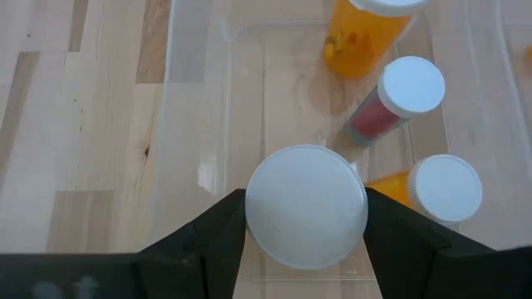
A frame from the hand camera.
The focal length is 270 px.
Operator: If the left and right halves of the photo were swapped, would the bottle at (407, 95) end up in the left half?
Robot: Yes
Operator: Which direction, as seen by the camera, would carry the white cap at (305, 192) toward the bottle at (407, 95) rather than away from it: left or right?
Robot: Right
